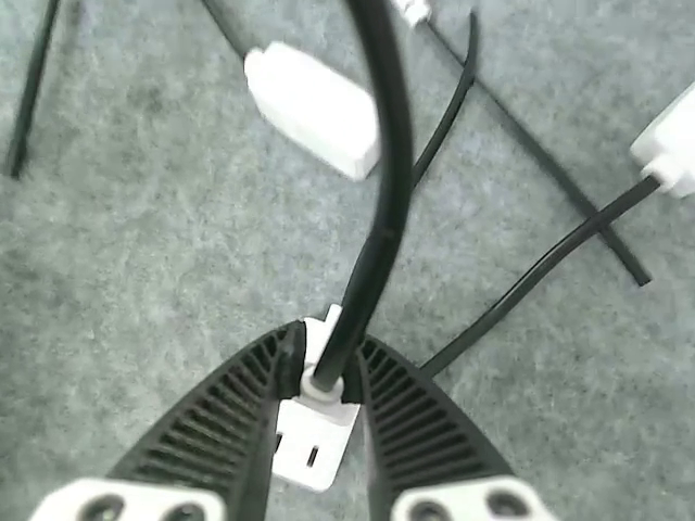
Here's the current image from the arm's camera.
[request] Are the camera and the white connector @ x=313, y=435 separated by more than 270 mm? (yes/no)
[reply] No.
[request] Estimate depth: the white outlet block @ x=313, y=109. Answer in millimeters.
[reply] 162
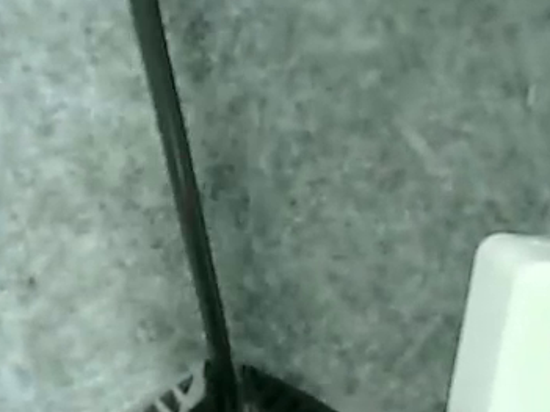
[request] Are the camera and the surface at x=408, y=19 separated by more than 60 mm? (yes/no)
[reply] Yes.
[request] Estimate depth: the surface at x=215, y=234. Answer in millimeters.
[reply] 113
